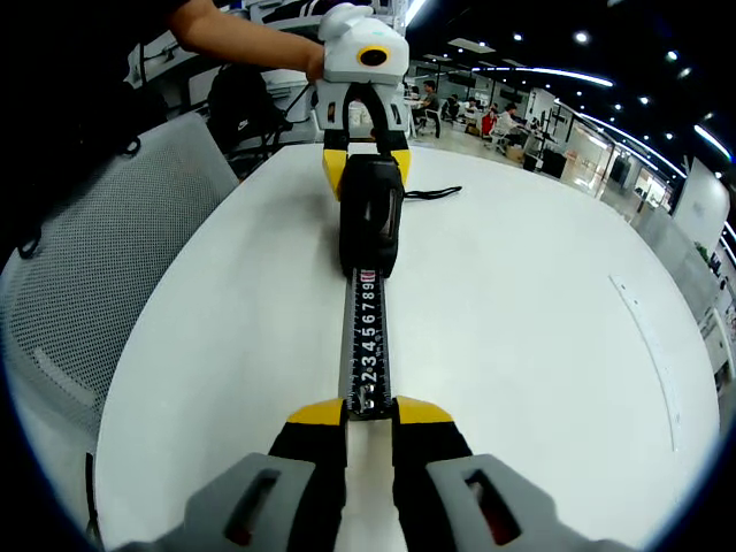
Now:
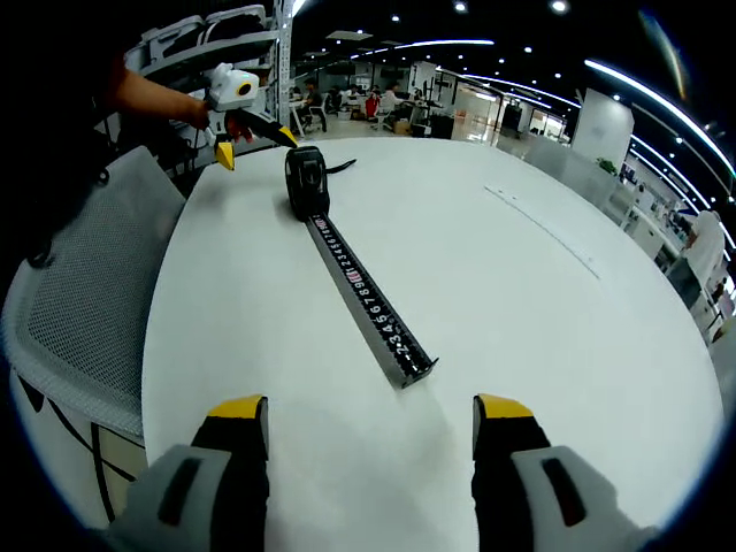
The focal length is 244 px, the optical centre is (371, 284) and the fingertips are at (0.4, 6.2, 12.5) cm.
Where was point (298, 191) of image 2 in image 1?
[352, 227]
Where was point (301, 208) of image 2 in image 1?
[348, 257]
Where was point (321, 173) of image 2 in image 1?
[391, 205]
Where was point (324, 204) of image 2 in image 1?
[387, 257]
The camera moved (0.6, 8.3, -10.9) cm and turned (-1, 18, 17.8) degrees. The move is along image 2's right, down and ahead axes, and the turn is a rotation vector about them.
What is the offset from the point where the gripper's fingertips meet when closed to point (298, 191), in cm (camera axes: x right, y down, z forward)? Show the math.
In image 1: (352, 227)
Lens distortion: too large to triangulate
Depth ≈ 27.4 cm
Right of the camera ≈ -9.0 cm
Down from the camera ≈ -11.4 cm
From the fingertips = (right, down, depth) - fingertips = (-9.0, -11.4, 27.4) - (0.4, 6.2, 12.5) = (-9.4, -17.6, 14.9) cm
Between the fingers? no
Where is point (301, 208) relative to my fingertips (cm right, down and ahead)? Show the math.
In image 1: (348, 257)
Lens distortion: too large to triangulate
Depth ≈ 28.2 cm
Right of the camera ≈ -8.6 cm
Down from the camera ≈ -9.3 cm
From the fingertips = (right, down, depth) - fingertips = (-8.6, -9.3, 28.2) - (0.4, 6.2, 12.5) = (-9.0, -15.5, 15.7) cm
Between the fingers? no
